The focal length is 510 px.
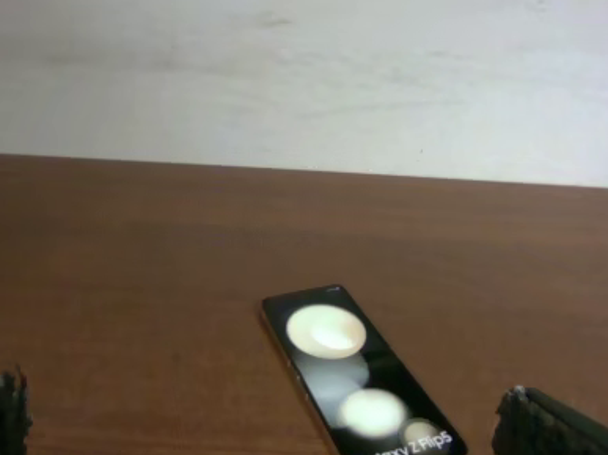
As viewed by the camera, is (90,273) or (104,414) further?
(90,273)

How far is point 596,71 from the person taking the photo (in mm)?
565

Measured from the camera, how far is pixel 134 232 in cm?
47.6

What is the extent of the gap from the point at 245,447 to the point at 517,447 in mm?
213

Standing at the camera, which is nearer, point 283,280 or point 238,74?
point 283,280

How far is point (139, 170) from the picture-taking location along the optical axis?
598mm

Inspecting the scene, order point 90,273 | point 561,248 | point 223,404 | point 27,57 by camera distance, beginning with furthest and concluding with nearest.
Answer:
point 27,57 → point 561,248 → point 90,273 → point 223,404

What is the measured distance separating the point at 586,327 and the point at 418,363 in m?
0.146

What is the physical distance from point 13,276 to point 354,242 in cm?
29.9

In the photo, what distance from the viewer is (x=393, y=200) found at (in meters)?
0.570

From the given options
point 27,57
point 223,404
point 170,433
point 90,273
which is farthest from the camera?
point 27,57

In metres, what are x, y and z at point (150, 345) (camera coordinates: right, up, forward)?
(-0.107, -0.082, 0.347)

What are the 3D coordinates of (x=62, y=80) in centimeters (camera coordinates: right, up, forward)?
(-28.0, 17.0, 57.2)

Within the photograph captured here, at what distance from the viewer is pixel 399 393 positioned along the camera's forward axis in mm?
322

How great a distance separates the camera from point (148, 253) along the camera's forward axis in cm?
44.8

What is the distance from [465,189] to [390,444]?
0.386 meters

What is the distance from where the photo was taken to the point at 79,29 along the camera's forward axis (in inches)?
21.45

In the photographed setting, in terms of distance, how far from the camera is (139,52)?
1.831ft

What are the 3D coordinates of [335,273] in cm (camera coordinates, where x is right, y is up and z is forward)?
(2.6, -4.0, 44.0)

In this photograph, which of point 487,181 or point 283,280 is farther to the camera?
point 487,181

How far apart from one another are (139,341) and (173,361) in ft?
0.108

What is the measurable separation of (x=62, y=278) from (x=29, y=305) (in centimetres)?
3.8

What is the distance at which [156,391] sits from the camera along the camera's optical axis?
312 mm
